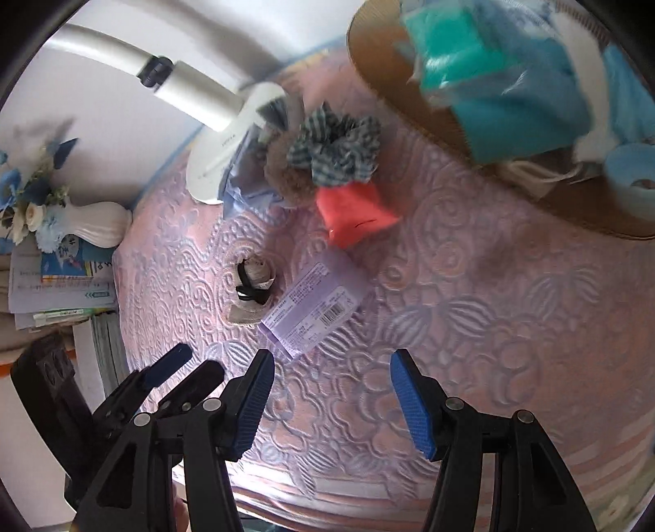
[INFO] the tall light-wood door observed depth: tall light-wood door not found
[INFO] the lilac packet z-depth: 16.5 centimetres
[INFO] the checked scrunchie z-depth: 12.5 centimetres
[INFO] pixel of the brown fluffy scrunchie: column 284, row 176
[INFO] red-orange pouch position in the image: column 354, row 212
